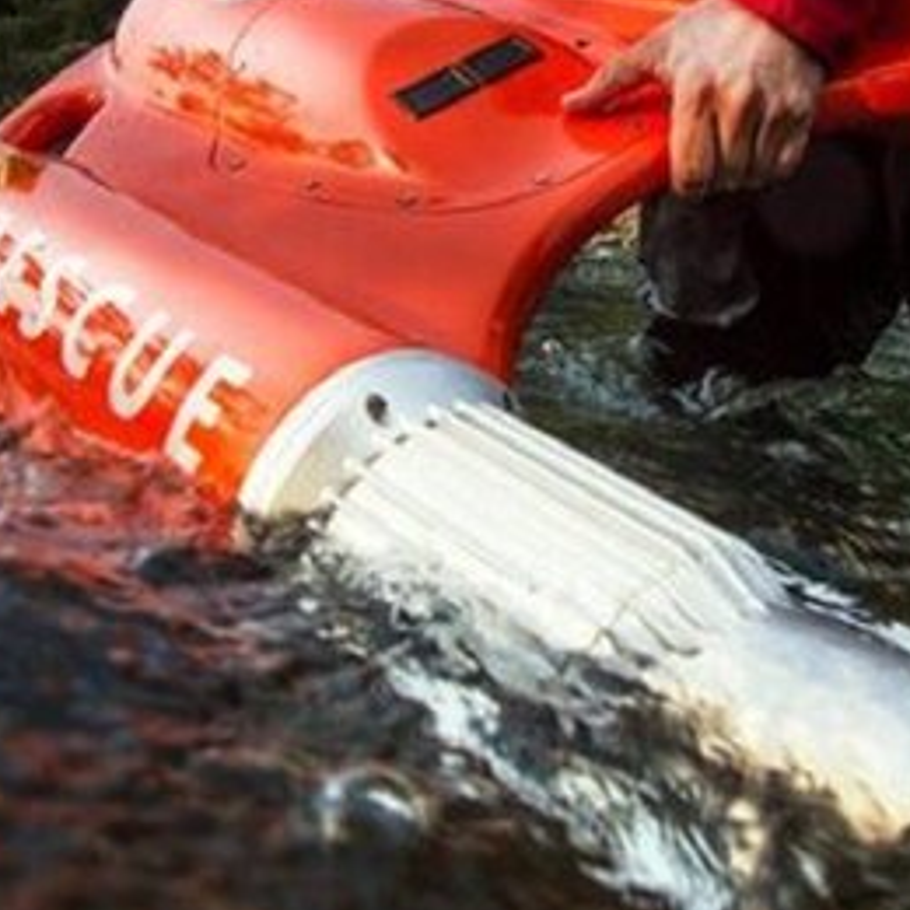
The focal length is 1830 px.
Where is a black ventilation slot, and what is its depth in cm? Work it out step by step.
Position in the image: (467, 78)
Opposite edges: (404, 106), (537, 47)
Size in pixels = sqrt((537 - 404)**2 + (106 - 47)**2) = 145 px
Real size ~ 9.3 cm
Depth = focal length * real size / size in pixels = 1830 * 9.3 / 145 = 117.4 cm
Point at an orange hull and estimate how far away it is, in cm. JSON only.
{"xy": [334, 180], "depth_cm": 112.1}
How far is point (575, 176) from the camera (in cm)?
110.3
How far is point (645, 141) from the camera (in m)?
1.115
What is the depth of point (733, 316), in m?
1.594
